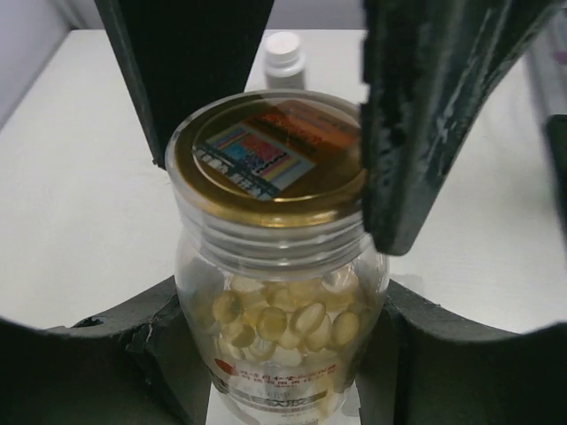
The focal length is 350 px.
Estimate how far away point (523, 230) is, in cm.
33.8
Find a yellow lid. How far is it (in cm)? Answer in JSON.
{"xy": [268, 158], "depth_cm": 6.2}
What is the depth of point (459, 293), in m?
0.316
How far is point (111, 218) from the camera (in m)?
0.398
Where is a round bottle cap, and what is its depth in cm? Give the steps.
Position in the image: (282, 44)
Edge pixels: (265, 48), (299, 48)
Size in pixels = 299 - 265 = 34 px
Actual size ~ 3.8 cm
Distance from the camera = focal length * actual size / size in pixels = 350 * 3.8 / 34 = 39.1 cm
